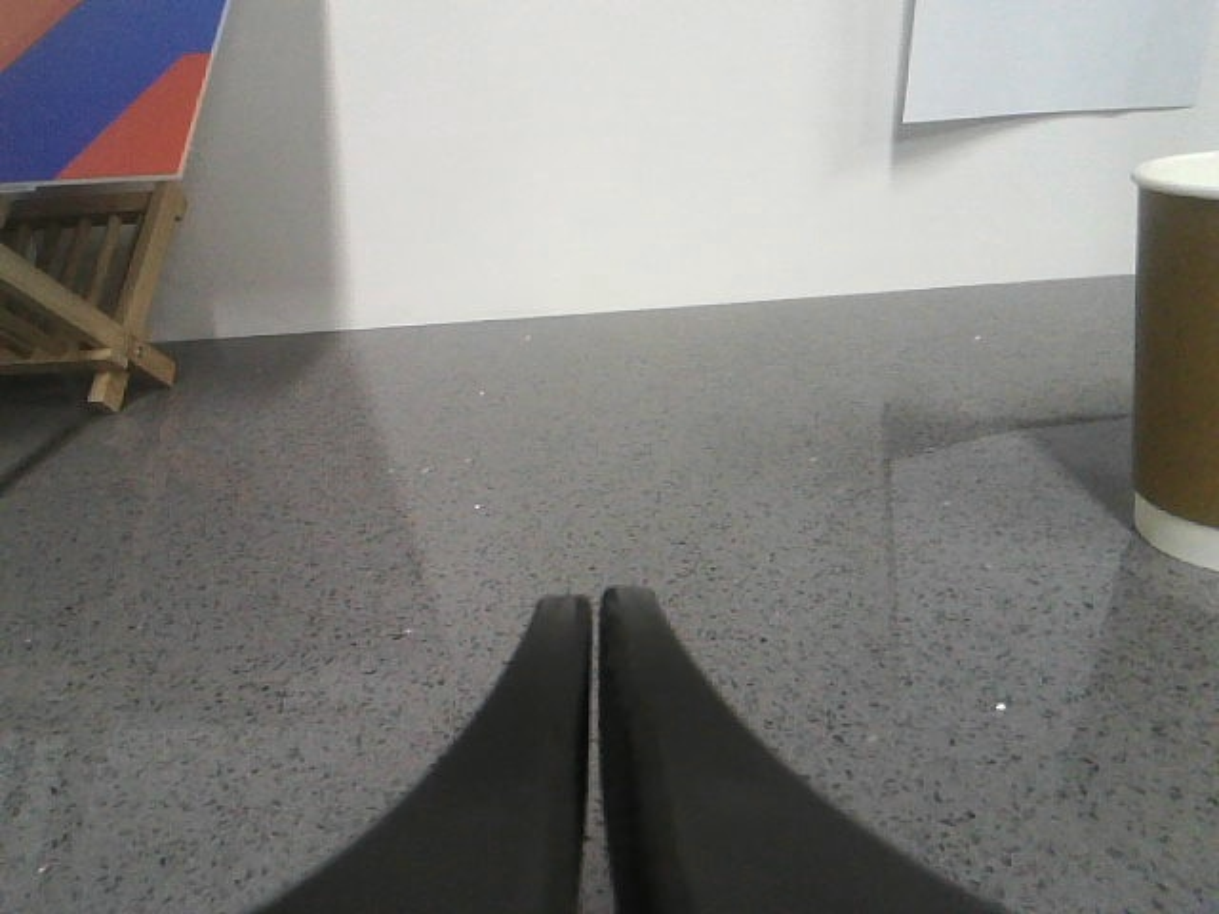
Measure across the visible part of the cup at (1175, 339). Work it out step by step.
True size ≈ 13.9 cm
Opposite edges: (1175, 155), (1175, 558)
Apparent size = 558 - 155 = 403 px
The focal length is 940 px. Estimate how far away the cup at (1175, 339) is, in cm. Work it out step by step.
Distance from the camera = focal length · true size / apparent size = 940 · 13.9 / 403 = 32.4 cm
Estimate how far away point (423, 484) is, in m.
0.414
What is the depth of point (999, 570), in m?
0.321
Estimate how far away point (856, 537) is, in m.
0.347
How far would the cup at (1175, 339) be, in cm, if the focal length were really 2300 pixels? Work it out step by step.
Distance from the camera = focal length · true size / apparent size = 2300 · 13.9 / 403 = 79.3 cm
